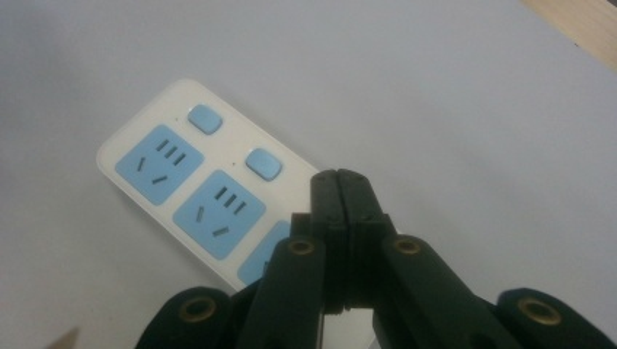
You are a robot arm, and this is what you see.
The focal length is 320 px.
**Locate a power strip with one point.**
<181, 181>

